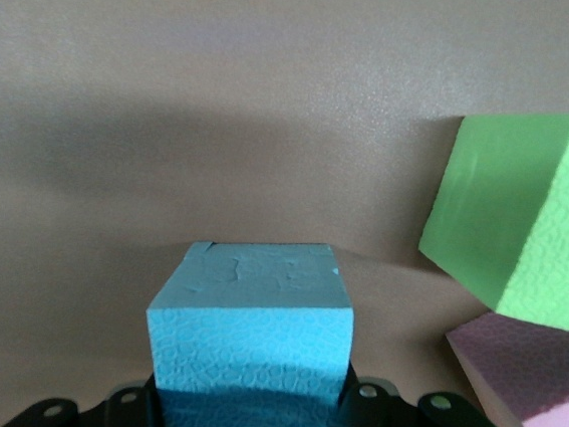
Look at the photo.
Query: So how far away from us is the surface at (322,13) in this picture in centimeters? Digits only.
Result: 15
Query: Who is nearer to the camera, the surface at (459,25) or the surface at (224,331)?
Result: surface at (224,331)
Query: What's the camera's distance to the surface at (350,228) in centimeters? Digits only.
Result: 17
